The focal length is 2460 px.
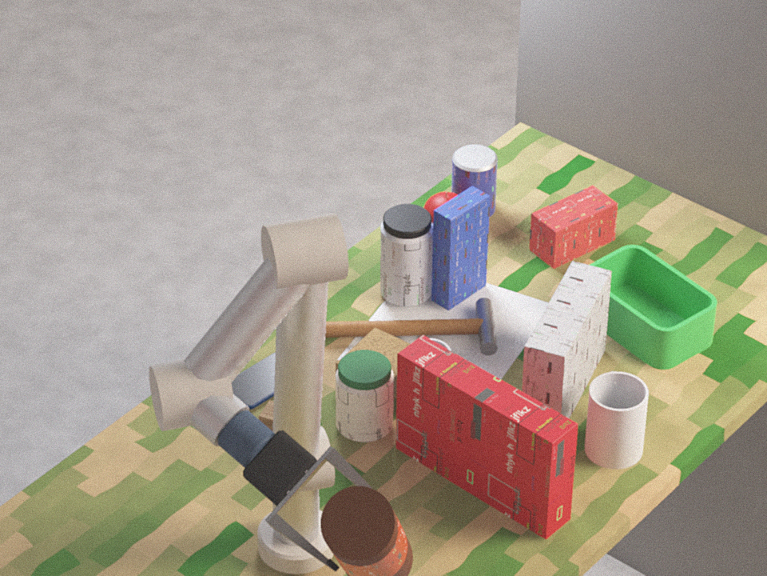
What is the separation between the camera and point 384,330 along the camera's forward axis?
382.2 centimetres

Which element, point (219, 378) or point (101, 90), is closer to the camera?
point (219, 378)

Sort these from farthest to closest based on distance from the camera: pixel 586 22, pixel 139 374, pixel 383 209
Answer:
pixel 383 209 > pixel 139 374 > pixel 586 22

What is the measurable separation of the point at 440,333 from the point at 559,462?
473 mm

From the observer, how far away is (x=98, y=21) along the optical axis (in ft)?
20.303

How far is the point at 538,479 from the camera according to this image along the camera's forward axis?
3.437 m

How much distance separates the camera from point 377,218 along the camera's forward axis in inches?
218.90

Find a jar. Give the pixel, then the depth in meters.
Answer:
[364, 396], 3.585 meters

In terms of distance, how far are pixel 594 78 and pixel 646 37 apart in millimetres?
155

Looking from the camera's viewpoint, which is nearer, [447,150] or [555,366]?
[555,366]

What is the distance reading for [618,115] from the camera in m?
4.130

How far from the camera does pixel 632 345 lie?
380.3 cm

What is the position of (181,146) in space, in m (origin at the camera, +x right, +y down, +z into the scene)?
(-0.474, -0.331, 5.770)

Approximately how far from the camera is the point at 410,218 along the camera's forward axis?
3827 millimetres

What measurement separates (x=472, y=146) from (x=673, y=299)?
435mm

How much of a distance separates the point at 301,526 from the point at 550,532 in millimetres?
361

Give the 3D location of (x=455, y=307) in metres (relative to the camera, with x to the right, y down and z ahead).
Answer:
(0.115, 0.031, 3.896)

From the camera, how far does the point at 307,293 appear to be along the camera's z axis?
306.7cm
